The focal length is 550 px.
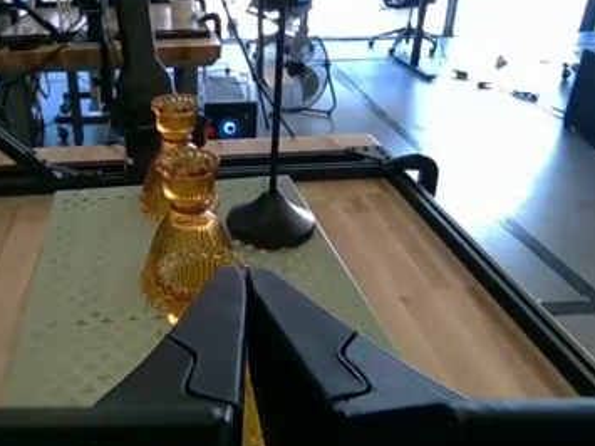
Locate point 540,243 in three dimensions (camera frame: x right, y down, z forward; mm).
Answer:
(1004, 85, 2503)

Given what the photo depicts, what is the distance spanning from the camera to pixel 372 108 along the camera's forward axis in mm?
4054

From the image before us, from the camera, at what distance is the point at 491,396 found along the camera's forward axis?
0.490 m

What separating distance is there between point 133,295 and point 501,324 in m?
0.371

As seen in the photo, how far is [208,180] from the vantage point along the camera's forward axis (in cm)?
32.3

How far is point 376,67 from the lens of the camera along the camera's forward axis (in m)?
5.127

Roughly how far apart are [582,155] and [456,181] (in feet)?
3.056

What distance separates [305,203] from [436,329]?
281mm

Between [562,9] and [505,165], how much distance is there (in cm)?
238.5

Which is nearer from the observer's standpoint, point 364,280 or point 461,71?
point 364,280

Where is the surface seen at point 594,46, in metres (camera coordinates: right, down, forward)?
(1.826, -1.111, 3.725)

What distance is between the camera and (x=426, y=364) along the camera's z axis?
1.697ft

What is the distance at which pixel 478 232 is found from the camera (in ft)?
8.377

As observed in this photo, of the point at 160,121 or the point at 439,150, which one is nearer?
the point at 160,121

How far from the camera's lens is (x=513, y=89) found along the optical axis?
4.512 m

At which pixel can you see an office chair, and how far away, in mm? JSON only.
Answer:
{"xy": [409, 22], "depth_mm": 5070}

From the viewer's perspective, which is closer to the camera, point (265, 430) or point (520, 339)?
point (265, 430)

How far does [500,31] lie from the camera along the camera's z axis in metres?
5.042
